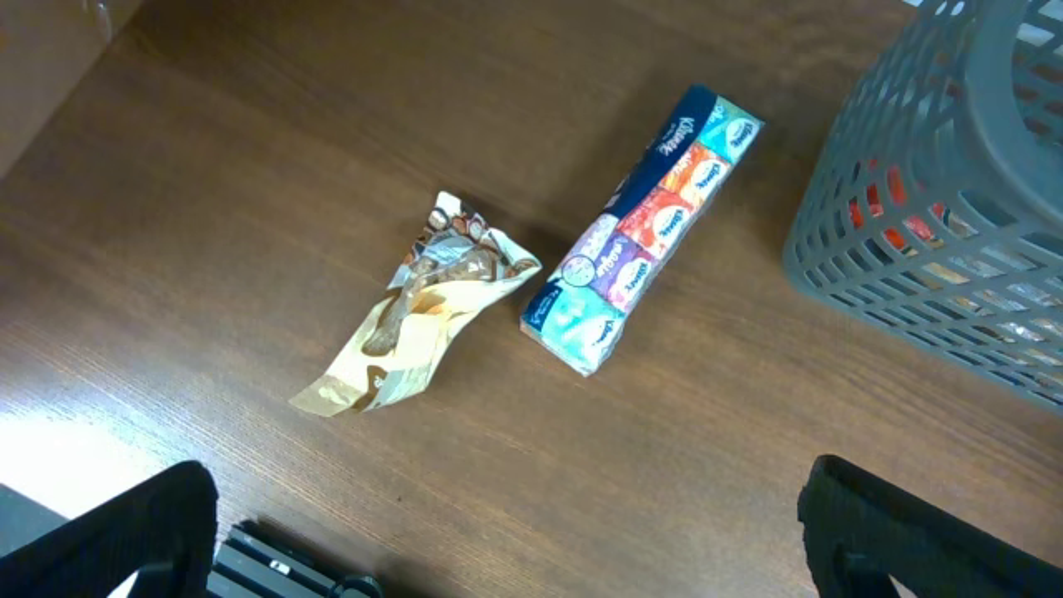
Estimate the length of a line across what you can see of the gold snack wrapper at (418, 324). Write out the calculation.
Physical size ≈ 17.9 cm
Edges: (354, 409), (492, 228)
Size in the image = √((492 − 354)² + (409 − 228)²) = 228 px
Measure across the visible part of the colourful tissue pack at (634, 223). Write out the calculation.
Physical size ≈ 6.8 cm
Edges: (606, 204), (675, 250)
Size in the image = √((675 − 606)² + (250 − 204)²) = 83 px
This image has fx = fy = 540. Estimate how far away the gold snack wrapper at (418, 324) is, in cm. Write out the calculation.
Distance = focal length × physical size / size in the image = 540 × 17.9 / 228 = 42.4 cm
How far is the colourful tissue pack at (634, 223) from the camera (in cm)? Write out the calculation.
Distance = focal length × physical size / size in the image = 540 × 6.8 / 83 = 44.2 cm
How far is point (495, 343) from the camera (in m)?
0.474
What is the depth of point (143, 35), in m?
0.525
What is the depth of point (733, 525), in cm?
44.9
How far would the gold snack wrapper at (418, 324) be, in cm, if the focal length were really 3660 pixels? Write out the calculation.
Distance = focal length × physical size / size in the image = 3660 × 17.9 / 228 = 287.3 cm
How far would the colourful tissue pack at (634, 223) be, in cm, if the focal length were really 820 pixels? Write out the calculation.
Distance = focal length × physical size / size in the image = 820 × 6.8 / 83 = 67.2 cm
